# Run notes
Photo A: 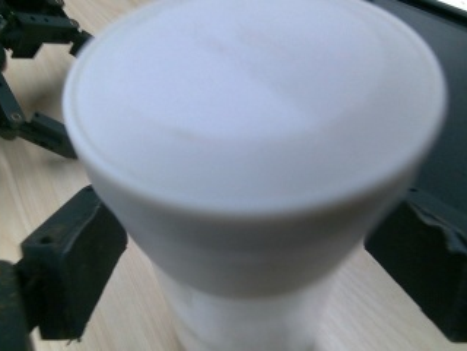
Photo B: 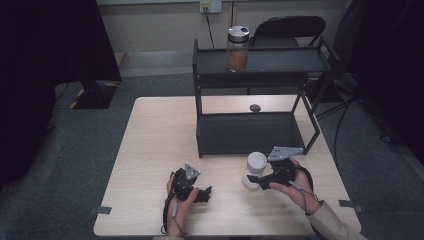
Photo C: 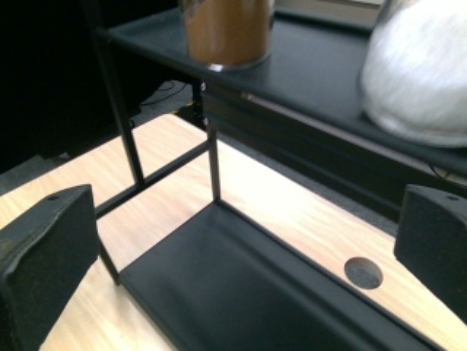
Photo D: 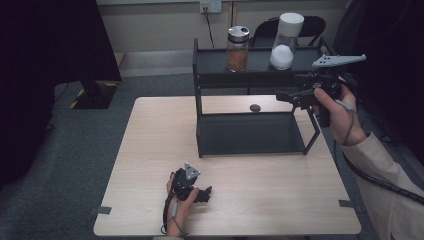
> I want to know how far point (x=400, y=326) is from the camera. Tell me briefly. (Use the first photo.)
The scene depth at point (x=400, y=326) is 140 mm.
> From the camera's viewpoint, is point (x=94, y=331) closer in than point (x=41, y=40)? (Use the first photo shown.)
Yep.
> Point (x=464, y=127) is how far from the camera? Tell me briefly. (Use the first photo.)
The picture puts point (x=464, y=127) at a depth of 211 mm.
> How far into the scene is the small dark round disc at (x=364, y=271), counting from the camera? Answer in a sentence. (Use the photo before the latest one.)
The picture puts the small dark round disc at (x=364, y=271) at a depth of 432 mm.
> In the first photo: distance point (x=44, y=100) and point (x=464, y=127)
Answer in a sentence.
Measured in 3D, the distance from point (x=44, y=100) to point (x=464, y=127) is 299 mm.
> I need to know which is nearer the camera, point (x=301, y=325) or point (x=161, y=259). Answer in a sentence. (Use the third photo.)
Between point (x=301, y=325) and point (x=161, y=259), the one more in the foreground is point (x=301, y=325).
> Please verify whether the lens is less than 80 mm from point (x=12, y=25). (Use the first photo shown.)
Nope.
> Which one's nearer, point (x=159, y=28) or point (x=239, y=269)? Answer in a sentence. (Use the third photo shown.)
Comparing how far point (x=159, y=28) and point (x=239, y=269) are from the camera, the nearer is point (x=159, y=28).
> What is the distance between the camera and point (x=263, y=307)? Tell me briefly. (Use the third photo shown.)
In camera coordinates, point (x=263, y=307) has a depth of 374 mm.
